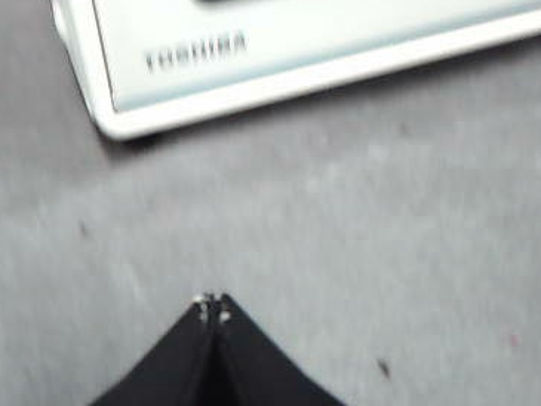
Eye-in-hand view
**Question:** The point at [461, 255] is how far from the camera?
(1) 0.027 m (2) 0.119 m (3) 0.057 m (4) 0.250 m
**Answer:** 4

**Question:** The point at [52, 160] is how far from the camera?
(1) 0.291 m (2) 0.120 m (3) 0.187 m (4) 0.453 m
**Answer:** 1

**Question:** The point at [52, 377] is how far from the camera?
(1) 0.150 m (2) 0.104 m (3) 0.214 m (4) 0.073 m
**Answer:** 3

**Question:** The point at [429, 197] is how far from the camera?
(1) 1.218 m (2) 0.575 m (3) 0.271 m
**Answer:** 3

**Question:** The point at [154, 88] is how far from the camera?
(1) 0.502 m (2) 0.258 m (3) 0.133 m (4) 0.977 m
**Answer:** 2

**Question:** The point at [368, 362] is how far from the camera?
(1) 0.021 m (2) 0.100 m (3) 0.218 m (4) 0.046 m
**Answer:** 3

